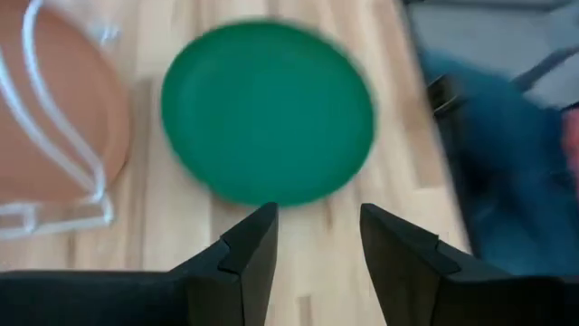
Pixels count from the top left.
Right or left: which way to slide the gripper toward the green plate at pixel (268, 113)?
Left.
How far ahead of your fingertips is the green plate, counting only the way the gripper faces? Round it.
Roughly 28 cm.
